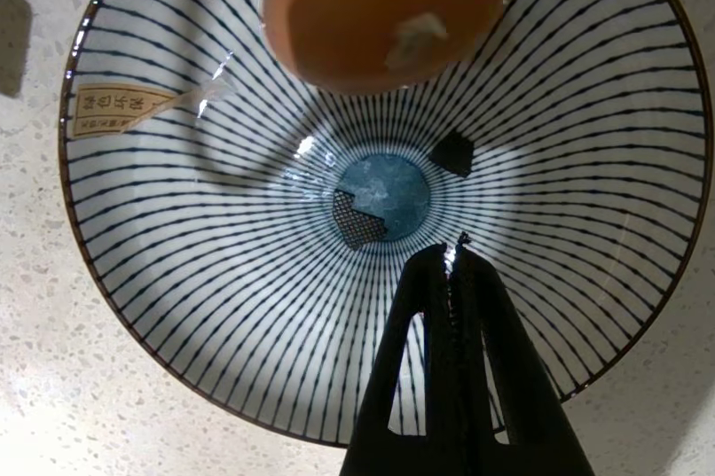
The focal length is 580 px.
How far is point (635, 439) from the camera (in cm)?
25.4
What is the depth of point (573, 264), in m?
0.195
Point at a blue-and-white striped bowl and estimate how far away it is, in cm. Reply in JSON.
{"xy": [194, 269], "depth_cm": 19.1}
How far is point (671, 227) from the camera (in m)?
0.172
